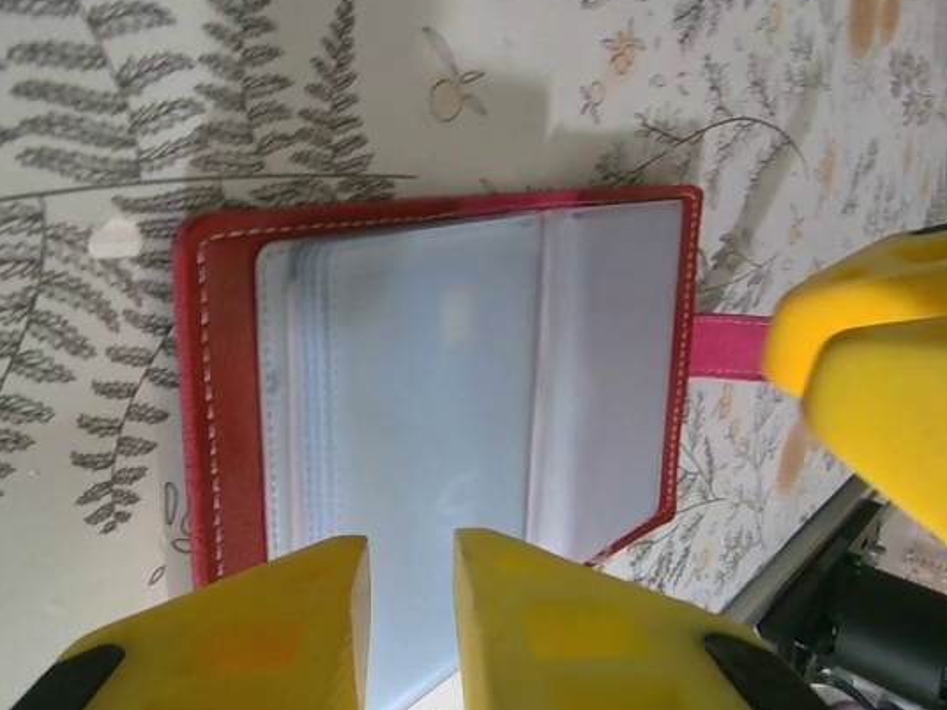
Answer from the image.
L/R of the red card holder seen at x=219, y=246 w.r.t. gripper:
Left
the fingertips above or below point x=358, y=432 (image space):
Below
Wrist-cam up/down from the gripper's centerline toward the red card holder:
Up
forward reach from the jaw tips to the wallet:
1.4 inches
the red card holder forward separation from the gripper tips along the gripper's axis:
0.9 inches
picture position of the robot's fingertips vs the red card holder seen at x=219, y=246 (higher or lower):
Lower
